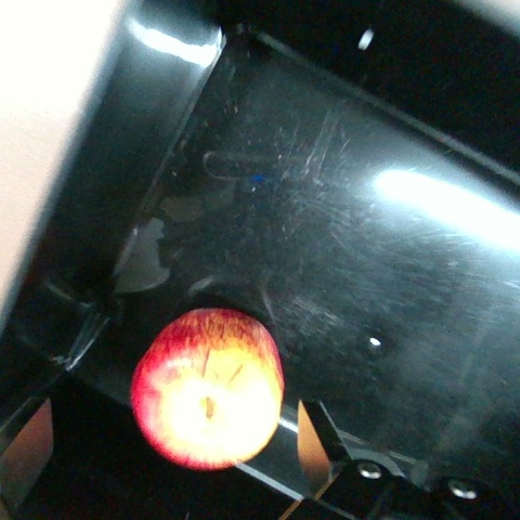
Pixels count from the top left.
- the apple at (206, 385) width across: 0.07 m
- the apple at (206, 385) z distance from camera: 0.18 m
